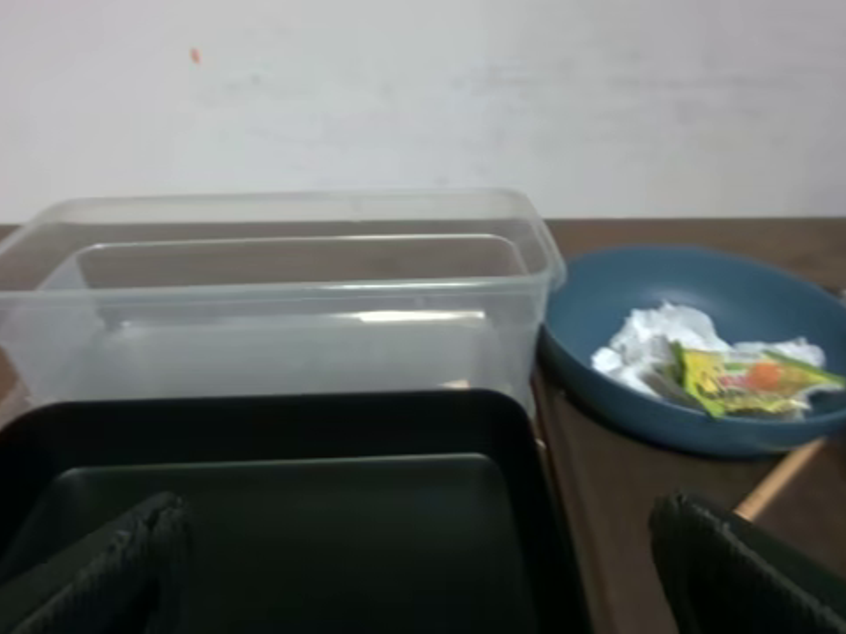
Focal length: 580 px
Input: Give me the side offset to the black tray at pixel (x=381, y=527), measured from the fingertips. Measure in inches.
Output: Left: 0.7in.
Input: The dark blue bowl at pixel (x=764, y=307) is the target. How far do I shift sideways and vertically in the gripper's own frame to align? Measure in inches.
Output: Right: 9.8in, down: 4.0in.
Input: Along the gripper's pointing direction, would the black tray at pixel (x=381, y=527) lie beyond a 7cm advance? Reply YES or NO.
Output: YES.
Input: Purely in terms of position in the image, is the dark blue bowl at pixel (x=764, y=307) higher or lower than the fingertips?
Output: Higher.
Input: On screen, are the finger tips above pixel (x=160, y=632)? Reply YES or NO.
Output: YES.
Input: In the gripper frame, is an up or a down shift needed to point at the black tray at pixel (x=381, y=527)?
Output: Down.
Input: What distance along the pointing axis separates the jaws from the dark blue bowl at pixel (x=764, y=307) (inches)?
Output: 11.8in.
